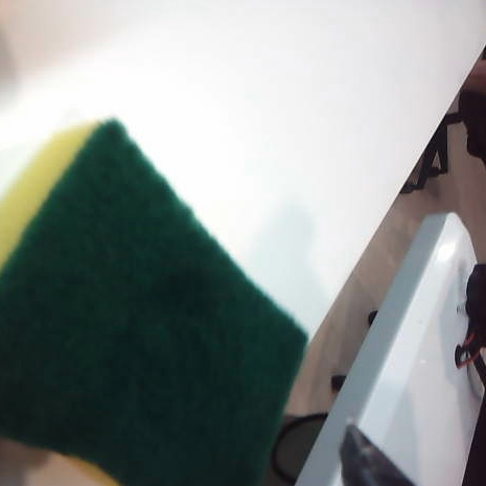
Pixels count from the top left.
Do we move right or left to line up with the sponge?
left
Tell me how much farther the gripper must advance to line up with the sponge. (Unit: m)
0.02 m
